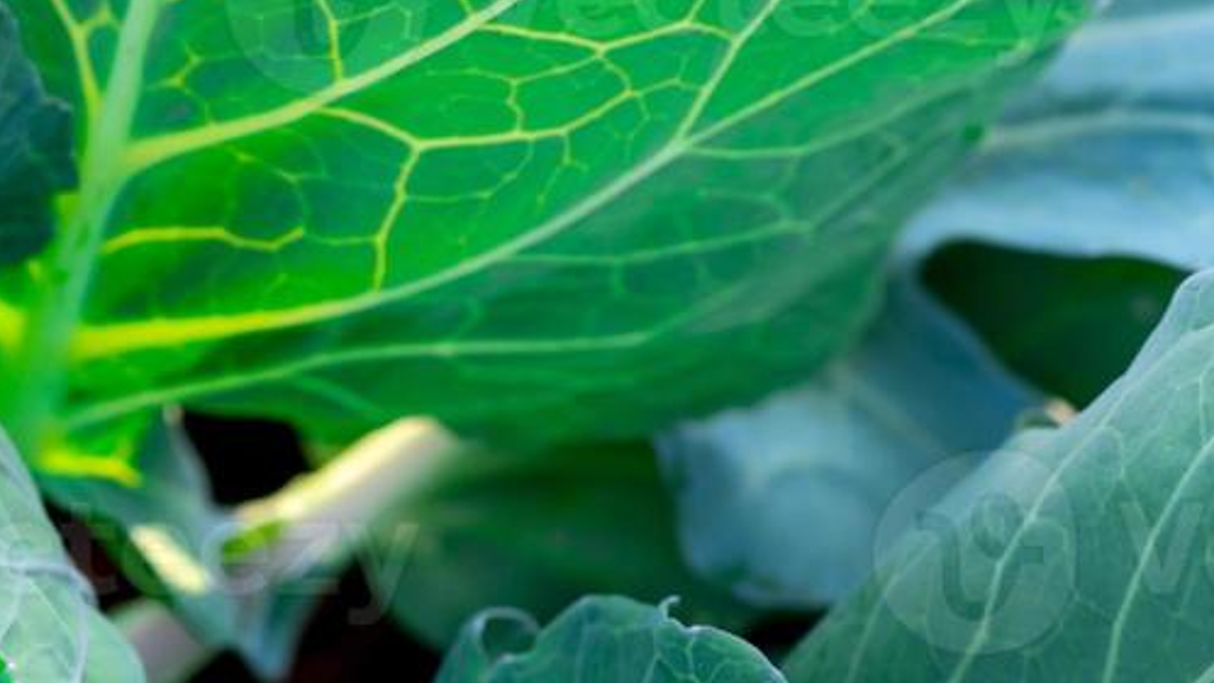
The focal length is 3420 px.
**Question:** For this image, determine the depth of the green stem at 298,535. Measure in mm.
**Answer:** Roughly 498 millimetres from the viewpoint.

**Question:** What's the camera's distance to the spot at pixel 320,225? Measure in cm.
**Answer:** Estimated at 43.3 centimetres.

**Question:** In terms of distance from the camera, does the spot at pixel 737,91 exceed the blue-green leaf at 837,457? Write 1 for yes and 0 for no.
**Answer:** 0

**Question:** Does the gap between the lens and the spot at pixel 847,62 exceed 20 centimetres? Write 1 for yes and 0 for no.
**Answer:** 1

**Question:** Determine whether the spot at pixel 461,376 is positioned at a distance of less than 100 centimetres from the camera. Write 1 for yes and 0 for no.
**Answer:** 1

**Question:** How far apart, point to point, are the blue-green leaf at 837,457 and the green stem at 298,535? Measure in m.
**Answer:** That's roughly 0.078 metres.

